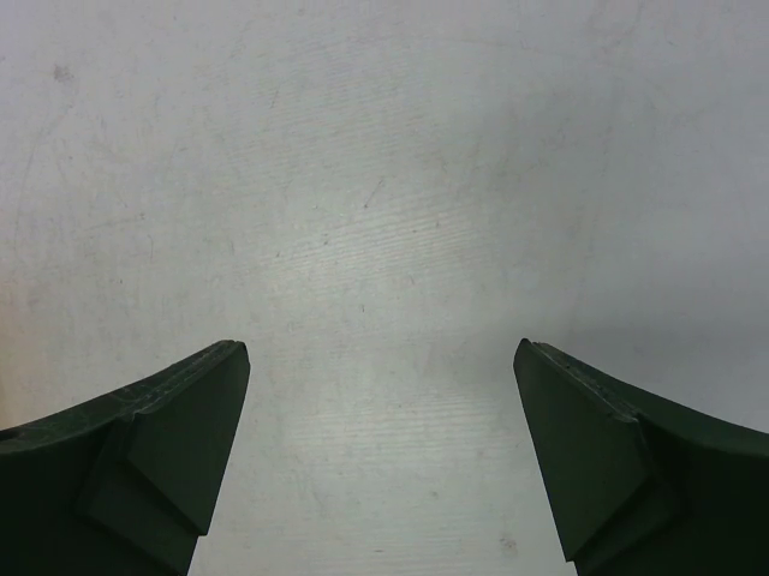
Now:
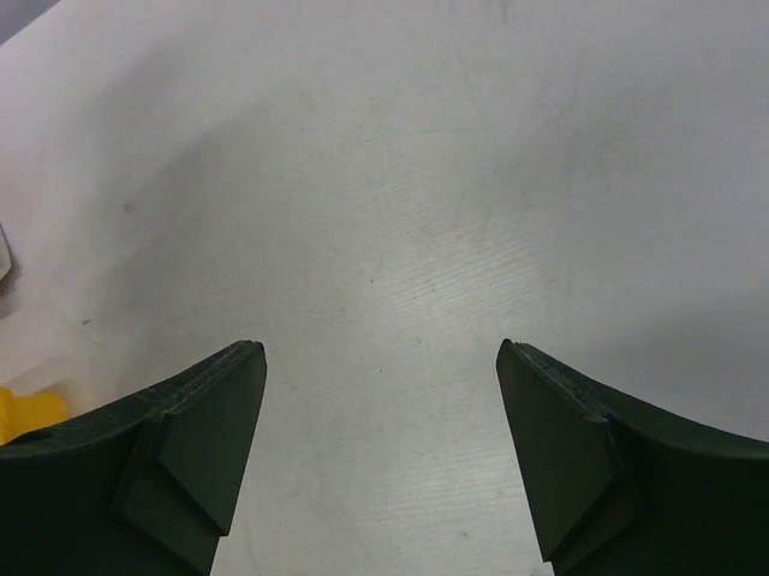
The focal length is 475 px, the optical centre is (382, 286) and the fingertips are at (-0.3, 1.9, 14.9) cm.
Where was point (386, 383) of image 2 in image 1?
[368, 324]
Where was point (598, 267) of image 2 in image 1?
[626, 222]
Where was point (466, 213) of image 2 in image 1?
[489, 142]
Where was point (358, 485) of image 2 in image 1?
[321, 433]
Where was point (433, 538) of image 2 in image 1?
[399, 495]
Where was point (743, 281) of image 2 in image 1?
out of view
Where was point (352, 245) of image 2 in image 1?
[348, 161]
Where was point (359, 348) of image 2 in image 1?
[342, 281]
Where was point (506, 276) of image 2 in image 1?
[523, 220]
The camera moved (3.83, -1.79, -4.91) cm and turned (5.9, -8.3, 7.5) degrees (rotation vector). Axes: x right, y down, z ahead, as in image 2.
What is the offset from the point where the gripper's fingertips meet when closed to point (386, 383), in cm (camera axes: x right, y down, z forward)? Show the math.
Same point in image 1: (368, 324)
Lens distortion: small
With the camera's turn undone = (368, 324) rotated by (-5.9, 8.3, -7.5) degrees = (446, 371)
Disparity in x = 446 - 386 = 60 px
Pixels from centre = 446 - 382 = 64 px
Depth = (focal length · move right - pixels from centre · move ahead) / disparity = (475 · 3.83 - 64 · (-4.91)) / 60 = (1819.25 - (-314.24)) / 60 = 2133.49 / 60 = 35.6 cm
Right of the camera = (x - centre x) · depth / focal length = (386 - 382) · 35.6 / 475 = 0.3 cm
Down from the camera = (y - centre y) · depth / focal length = (383 - 286) · 35.6 / 475 = 7.3 cm
Offset = (right, down, depth) - fingertips = (0.3, 7.3, 35.6) - (-0.3, 1.9, 14.9) = (0.6, 5.4, 20.7) cm
Is that point where the fingertips would close? no
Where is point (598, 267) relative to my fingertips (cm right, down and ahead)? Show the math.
Same point in image 1: (626, 222)
Lens distortion: small
With the camera's turn undone = (626, 222) rotated by (-5.9, 8.3, -7.5) degrees = (708, 229)
Disparity in x = 708 - 598 = 110 px
Pixels from centre = 708 - 382 = 326 px
Depth = (focal length · move right - pixels from centre · move ahead) / disparity = (475 · 3.83 - 326 · (-4.91)) / 110 = (1819.25 - (-1600.66)) / 110 = 3419.91 / 110 = 31.1 cm
Right of the camera ≈ 14.3 cm
Down from the camera ≈ -1.3 cm
Offset = (right, down, depth) - fingertips = (14.3, -1.3, 31.1) - (-0.3, 1.9, 14.9) = (14.6, -3.2, 16.2) cm
Is that point where the fingertips would close? no
